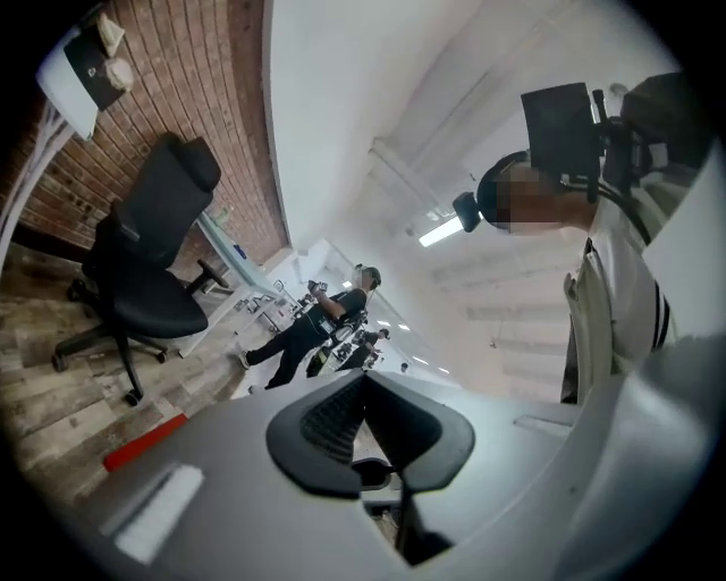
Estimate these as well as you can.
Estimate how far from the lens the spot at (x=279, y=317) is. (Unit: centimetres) 348.1 centimetres
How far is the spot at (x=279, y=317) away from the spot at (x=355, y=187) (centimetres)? 301.0 centimetres
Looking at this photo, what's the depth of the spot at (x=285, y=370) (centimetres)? 135.7 centimetres
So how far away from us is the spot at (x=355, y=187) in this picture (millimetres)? 2761 millimetres
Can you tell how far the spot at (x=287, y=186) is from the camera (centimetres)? 146.9 centimetres
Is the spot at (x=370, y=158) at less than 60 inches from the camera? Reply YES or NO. NO
